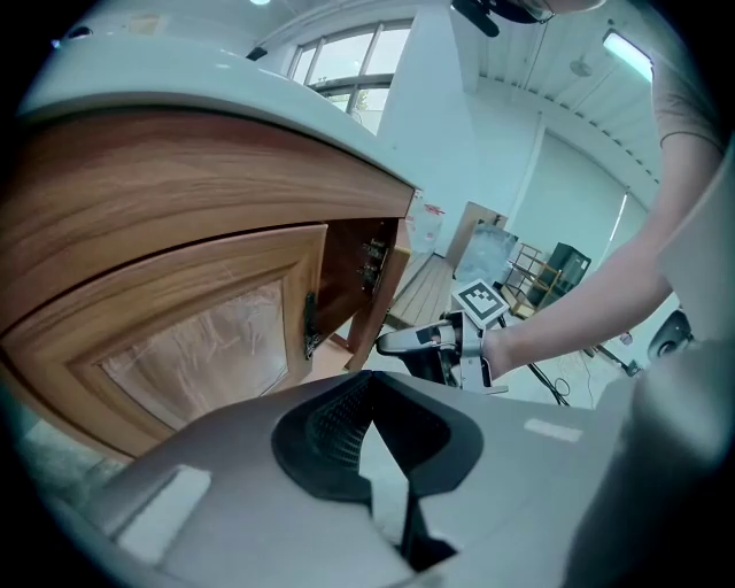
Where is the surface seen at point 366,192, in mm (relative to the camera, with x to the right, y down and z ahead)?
(-2, -135, 220)

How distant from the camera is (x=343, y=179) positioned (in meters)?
0.171

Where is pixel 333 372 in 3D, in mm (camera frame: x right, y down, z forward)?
(-125, 297, 580)

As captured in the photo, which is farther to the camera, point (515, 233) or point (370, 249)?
point (515, 233)

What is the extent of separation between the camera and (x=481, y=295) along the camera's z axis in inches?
8.79

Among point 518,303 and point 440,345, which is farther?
point 518,303

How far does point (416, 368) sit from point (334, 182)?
263 millimetres

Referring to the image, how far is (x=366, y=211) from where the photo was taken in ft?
0.802

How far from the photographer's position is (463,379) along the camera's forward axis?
190 mm

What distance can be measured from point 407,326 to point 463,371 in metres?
0.768

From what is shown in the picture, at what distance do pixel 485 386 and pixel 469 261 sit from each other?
6.604ft

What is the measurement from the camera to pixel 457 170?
193.0cm

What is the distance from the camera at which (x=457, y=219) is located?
2186 mm

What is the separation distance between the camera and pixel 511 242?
5.059ft

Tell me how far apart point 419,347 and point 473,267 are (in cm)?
203.4

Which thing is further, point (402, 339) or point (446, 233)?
point (446, 233)

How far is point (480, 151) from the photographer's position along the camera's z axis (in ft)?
5.513

